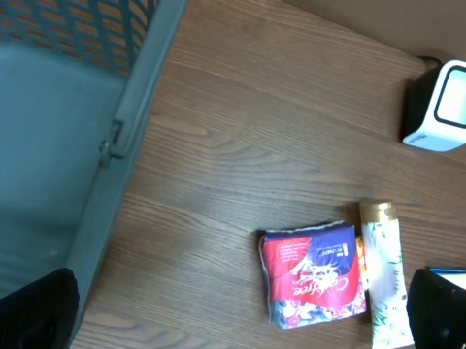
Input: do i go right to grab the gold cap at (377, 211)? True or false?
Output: true
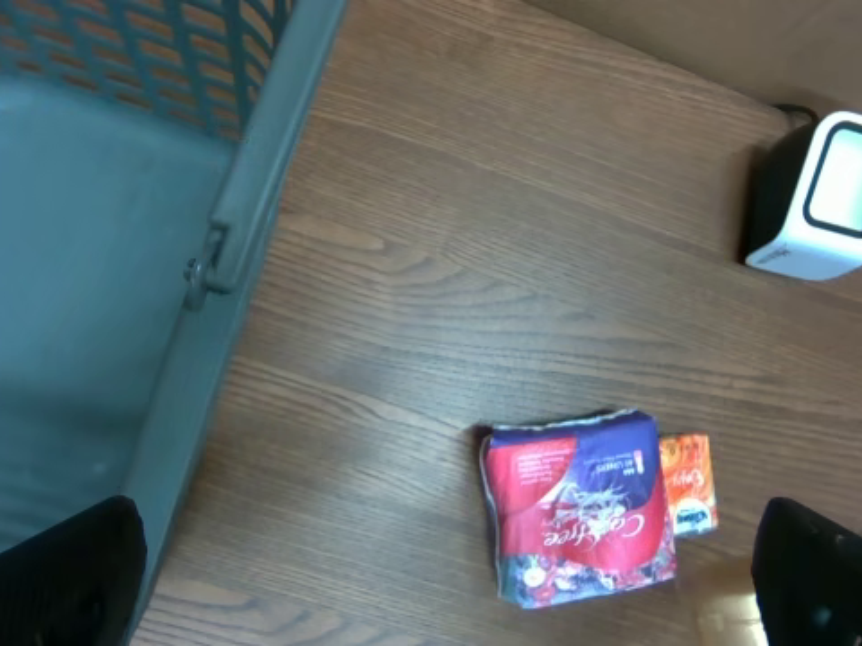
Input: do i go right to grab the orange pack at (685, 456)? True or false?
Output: true
